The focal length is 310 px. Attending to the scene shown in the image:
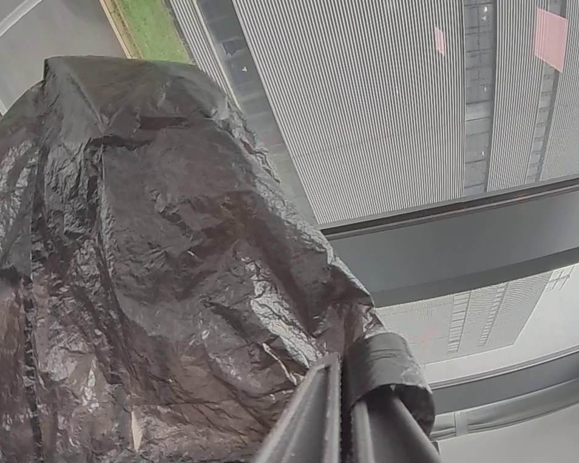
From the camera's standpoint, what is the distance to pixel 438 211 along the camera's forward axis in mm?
593

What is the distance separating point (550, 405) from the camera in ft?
5.18

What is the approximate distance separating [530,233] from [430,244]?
0.20 metres

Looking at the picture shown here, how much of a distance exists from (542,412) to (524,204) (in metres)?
2.17

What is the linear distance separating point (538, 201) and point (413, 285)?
1.089 ft

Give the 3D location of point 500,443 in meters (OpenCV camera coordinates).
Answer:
(1.431, 1.588, 1.724)

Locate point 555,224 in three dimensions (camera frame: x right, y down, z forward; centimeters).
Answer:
(51.1, 0.0, 47.7)

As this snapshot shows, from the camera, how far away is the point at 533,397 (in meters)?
1.56

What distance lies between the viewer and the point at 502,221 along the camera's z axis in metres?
0.53

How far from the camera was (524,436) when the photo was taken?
5.528 ft

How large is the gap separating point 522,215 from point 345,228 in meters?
0.37

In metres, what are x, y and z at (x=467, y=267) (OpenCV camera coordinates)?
(0.312, 0.070, 0.502)

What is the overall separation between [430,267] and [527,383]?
181.2 centimetres

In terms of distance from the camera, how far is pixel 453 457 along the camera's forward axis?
1787mm

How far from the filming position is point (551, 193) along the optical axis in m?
0.52

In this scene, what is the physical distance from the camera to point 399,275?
0.54 m

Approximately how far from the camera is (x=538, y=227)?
0.49 metres
